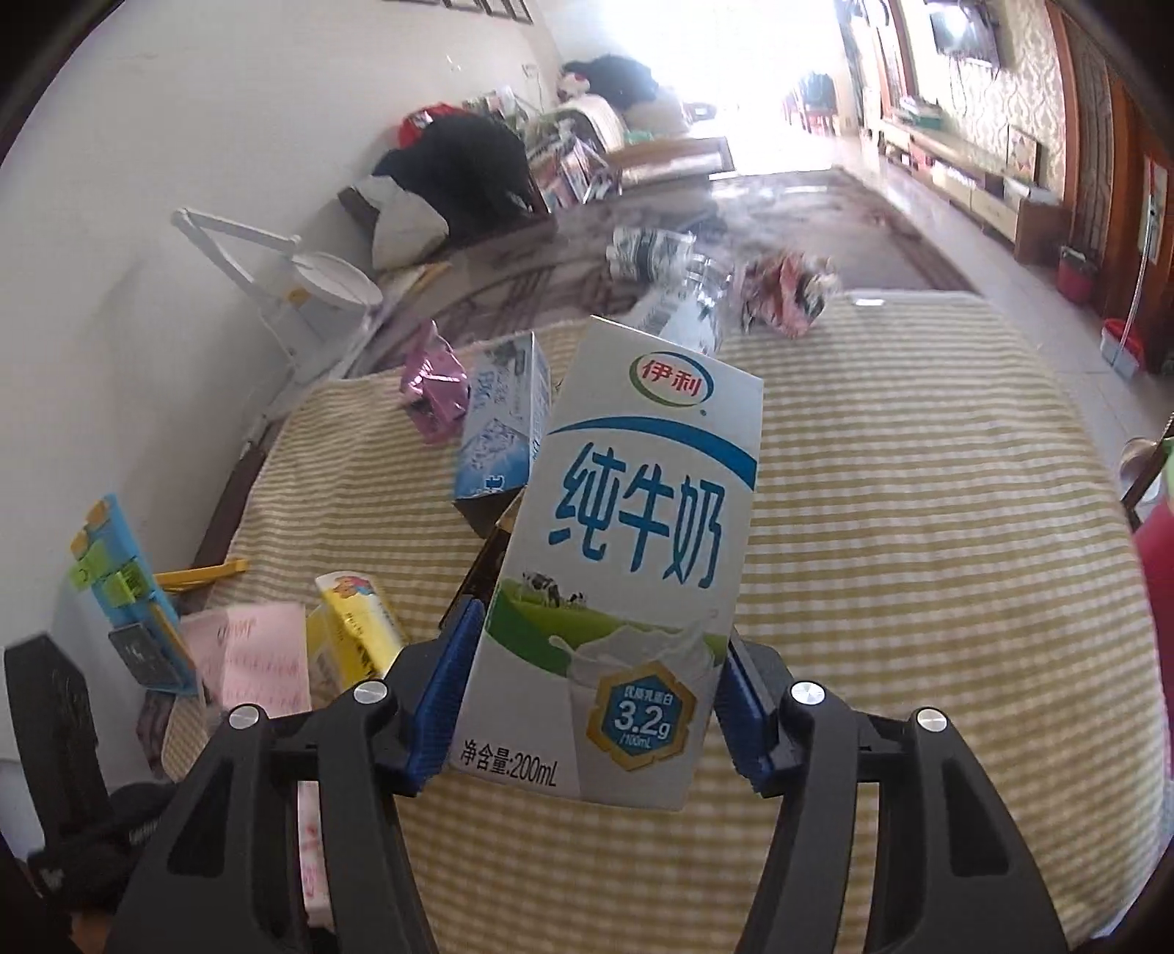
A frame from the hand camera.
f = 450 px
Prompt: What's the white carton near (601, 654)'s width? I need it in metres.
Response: It's about 0.049 metres across.

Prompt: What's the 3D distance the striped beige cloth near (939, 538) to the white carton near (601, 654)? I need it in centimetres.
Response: About 19.0 centimetres apart.

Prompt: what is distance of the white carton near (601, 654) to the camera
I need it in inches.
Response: I'd estimate 3.3 inches.

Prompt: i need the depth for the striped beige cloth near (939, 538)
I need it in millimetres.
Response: The striped beige cloth near (939, 538) sits about 171 millimetres away.

